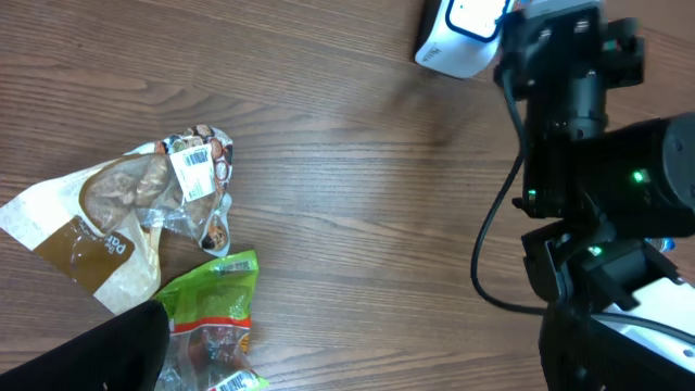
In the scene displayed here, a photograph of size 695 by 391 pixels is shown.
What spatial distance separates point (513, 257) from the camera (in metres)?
0.506

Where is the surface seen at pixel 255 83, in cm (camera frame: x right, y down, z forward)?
(-11.1, -13.6, 42.0)

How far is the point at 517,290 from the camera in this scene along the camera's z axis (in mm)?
506

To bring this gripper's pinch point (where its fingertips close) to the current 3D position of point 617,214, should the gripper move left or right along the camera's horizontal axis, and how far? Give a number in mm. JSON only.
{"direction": "right", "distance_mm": 182}

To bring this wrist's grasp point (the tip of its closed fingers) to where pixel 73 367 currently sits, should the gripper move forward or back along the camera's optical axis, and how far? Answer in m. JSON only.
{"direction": "back", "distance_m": 0.031}

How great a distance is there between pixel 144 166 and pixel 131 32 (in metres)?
0.168

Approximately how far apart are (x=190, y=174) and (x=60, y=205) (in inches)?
5.11

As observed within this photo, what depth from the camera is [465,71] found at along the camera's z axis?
0.467m

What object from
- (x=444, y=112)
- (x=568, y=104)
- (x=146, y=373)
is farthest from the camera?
(x=444, y=112)

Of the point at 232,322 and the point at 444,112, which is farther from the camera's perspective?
the point at 444,112

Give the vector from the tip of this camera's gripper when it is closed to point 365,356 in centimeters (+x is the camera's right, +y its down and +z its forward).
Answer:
(2.2, 16.9, 35.0)

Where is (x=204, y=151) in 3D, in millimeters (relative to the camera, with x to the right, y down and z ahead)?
(-142, -45, 346)

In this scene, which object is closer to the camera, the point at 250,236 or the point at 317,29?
the point at 250,236

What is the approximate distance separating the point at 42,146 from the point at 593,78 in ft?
1.685

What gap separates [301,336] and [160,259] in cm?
18.5

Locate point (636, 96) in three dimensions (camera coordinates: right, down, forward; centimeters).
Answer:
(47.5, -16.7, 57.6)

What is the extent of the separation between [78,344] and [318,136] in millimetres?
383

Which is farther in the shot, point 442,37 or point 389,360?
point 389,360

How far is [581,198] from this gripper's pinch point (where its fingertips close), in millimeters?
232

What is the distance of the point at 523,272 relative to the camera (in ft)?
1.673

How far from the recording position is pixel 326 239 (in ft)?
1.432

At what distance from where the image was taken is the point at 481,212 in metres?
0.495

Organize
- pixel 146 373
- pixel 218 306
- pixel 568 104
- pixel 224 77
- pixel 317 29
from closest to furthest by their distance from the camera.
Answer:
pixel 146 373 → pixel 568 104 → pixel 218 306 → pixel 224 77 → pixel 317 29

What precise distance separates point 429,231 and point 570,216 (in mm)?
217

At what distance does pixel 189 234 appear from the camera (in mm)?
361

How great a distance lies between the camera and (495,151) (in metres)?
0.503

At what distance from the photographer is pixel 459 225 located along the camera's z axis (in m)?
0.485
